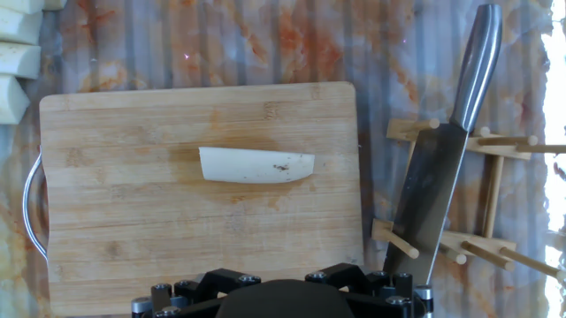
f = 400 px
The estimated depth of the point at [75, 245] from the camera is 42.5 cm.
From the lens, the point at [338, 140] is about 43.1 cm away.
Taking depth into account, the point at [75, 245] and the point at [150, 138] are 13.8 cm apart.
Relative to the camera, the point at [369, 56] sits at a depth of 44.7 cm.
The range from the camera to the point at [150, 138] is 42.6 cm.
